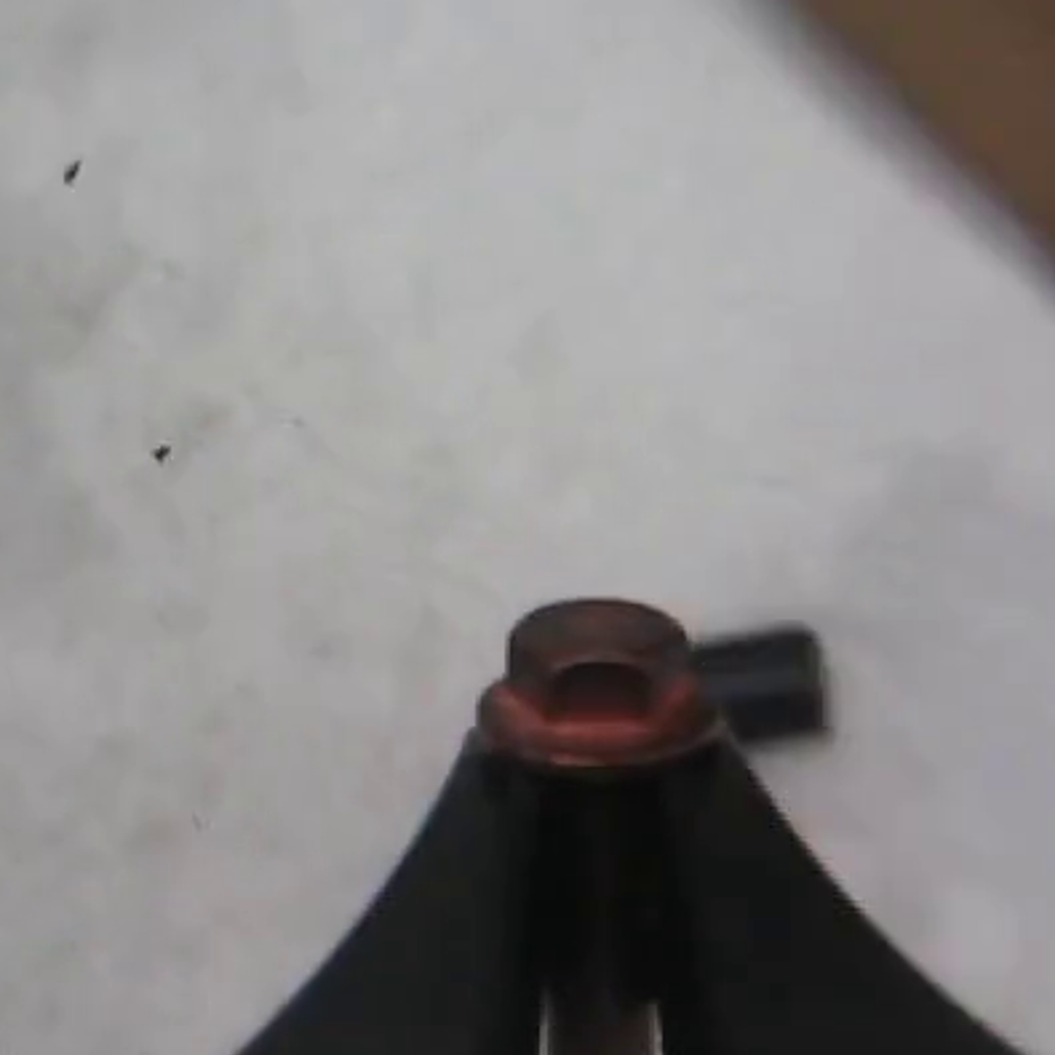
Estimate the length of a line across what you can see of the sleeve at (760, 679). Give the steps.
Real size ~ 1.9 cm
Endpoints: (753, 632), (770, 740)
Size in pixels = sqrt((770 - 753)**2 + (740 - 632)**2) = 109 px
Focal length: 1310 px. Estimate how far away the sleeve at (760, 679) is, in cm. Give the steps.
Depth = focal length * real size / size in pixels = 1310 * 1.9 / 109 = 22.8 cm
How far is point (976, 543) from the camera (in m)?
0.24
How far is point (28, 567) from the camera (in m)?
0.25
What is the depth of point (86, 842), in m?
0.24
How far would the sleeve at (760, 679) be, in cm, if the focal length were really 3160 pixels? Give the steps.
Depth = focal length * real size / size in pixels = 3160 * 1.9 / 109 = 55.1 cm
